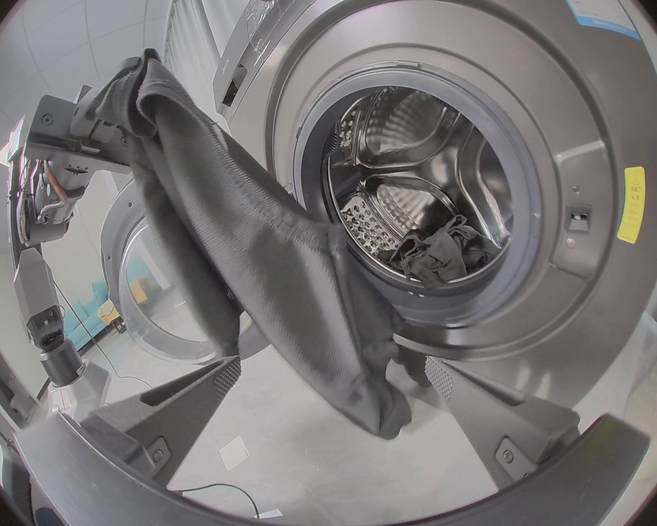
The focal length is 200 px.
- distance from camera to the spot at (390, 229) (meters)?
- about 0.574 meters
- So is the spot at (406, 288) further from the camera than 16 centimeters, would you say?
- yes
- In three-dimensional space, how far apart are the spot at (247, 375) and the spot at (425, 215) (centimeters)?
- about 83.0 centimeters
